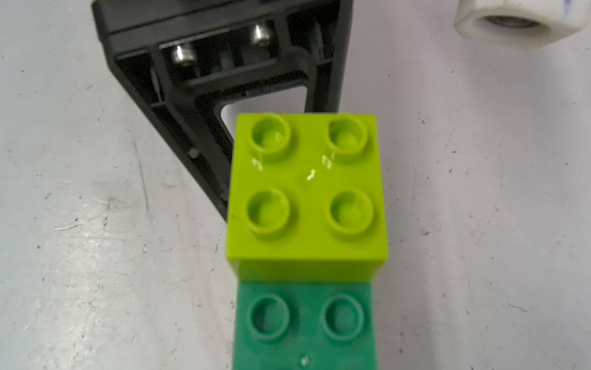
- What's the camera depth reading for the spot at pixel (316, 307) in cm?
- 8.5 cm
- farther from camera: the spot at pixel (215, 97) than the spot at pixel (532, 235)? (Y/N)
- N
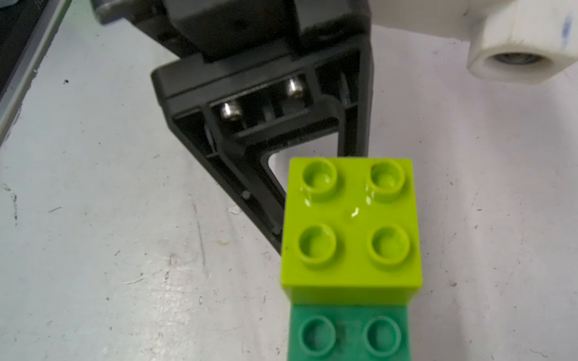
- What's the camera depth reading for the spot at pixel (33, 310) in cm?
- 17.2 cm
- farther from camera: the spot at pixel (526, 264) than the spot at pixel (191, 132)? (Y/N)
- Y
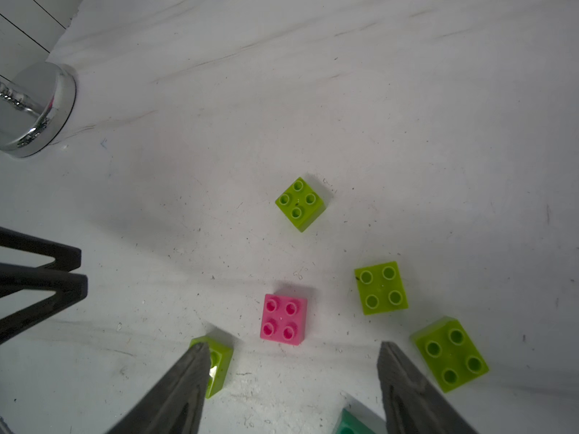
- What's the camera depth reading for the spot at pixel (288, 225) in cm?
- 22.6 cm
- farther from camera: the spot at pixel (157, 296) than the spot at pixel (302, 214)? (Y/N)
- Y
